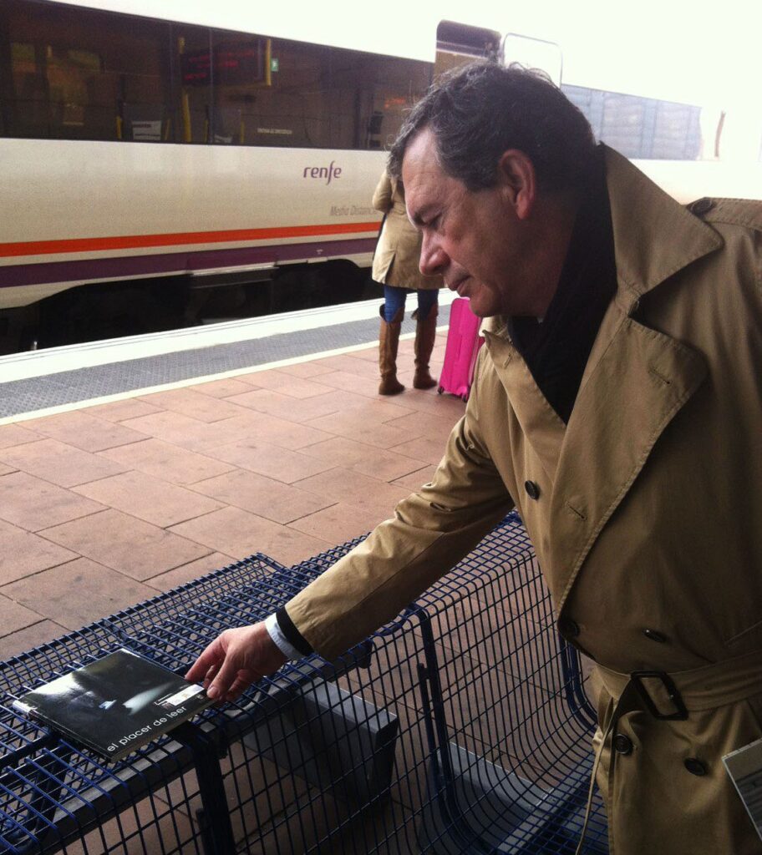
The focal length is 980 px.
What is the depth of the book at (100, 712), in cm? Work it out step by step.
Endpoints: (13, 707), (210, 701)
Real size ≈ 34.3 cm
Apparent size = √((210 − 13)² + (707 − 701)²) = 197 px
Depth = focal length × real size / apparent size = 980 × 34.3 / 197 = 170.6 cm
